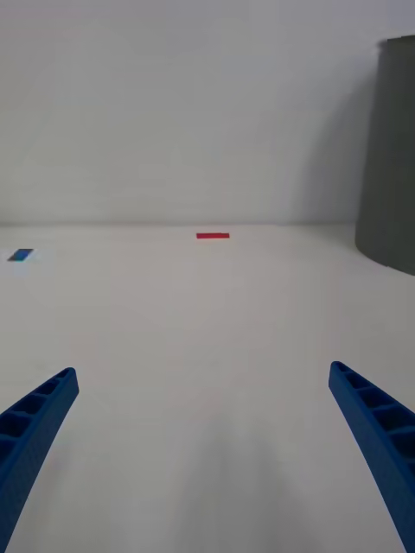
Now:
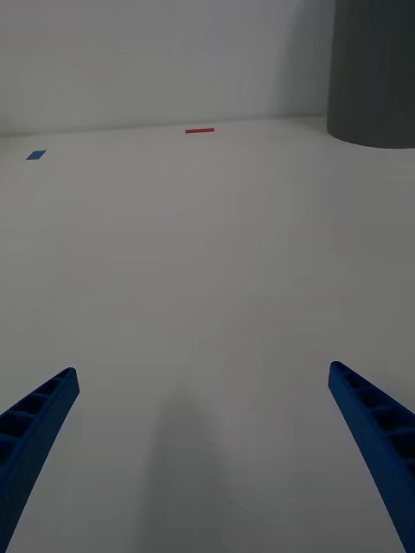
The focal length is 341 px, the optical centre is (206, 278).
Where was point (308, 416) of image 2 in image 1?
out of view
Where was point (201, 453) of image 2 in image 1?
out of view
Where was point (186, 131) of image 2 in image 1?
[197, 235]
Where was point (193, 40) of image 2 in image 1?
[212, 143]
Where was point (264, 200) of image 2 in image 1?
[302, 352]
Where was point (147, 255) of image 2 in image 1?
[148, 454]
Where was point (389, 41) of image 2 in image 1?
out of view
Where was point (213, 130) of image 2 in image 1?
[228, 235]
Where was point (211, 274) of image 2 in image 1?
[245, 508]
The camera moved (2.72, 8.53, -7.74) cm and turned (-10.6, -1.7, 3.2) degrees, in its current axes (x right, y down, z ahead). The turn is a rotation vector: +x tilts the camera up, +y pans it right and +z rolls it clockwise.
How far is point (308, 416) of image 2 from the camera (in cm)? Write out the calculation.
In image 1: out of view, so can't triangulate
Depth ≈ 17.5 cm
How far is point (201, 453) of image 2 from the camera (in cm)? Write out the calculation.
In image 1: out of view, so can't triangulate
Depth ≈ 16.4 cm
